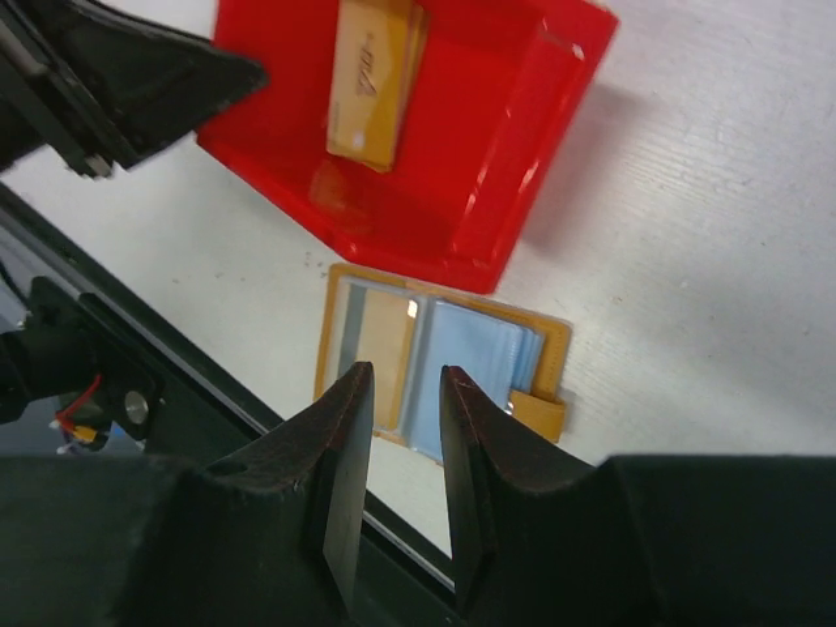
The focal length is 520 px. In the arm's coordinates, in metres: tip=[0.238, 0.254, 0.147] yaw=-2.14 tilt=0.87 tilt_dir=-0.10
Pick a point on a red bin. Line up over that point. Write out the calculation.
Red bin: pixel (494, 144)
Going straight down, the gripper lands at: (536, 319)
Offset right in the picture ≈ 0.001 m
Offset up in the picture ≈ 0.079 m
Picture right, in the arm's axes = (cos(yaw), sin(yaw)) = (cos(-2.14), sin(-2.14)) = (-0.539, -0.842)
Picture up, in the arm's axes = (-sin(yaw), cos(yaw)) = (0.842, -0.539)
Move = offset right × picture right + offset up × picture up = 0.001 × (-0.539, -0.842) + 0.079 × (0.842, -0.539) = (0.066, -0.043) m
New position = tip + move = (0.238, 0.254) + (0.066, -0.043) = (0.304, 0.211) m
Length of the move = √(0.066² + (-0.043)²) = 0.079 m
Already lined up (within 0.02 m)? 0.079 ≥ 0.02, so no
